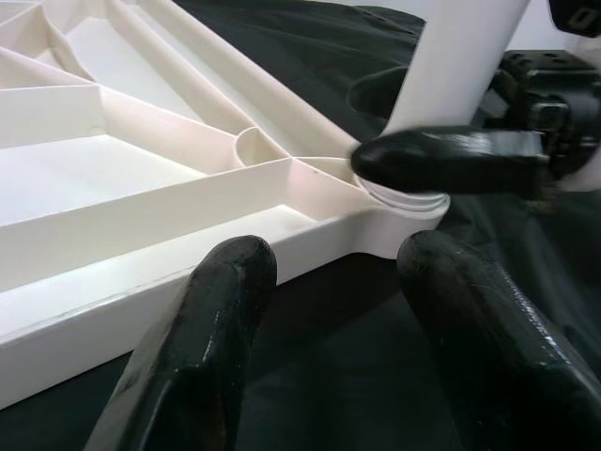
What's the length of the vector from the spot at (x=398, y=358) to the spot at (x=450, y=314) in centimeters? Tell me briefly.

Close to 2.1 centimeters.

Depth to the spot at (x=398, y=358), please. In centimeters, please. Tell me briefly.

8.6 centimeters, roughly.

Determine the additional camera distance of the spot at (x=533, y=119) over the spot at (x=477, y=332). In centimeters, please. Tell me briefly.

That's about 8.4 centimeters.

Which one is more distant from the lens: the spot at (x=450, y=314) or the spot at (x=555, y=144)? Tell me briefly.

the spot at (x=555, y=144)

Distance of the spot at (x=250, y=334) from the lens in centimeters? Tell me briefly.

7.9 centimeters, roughly.

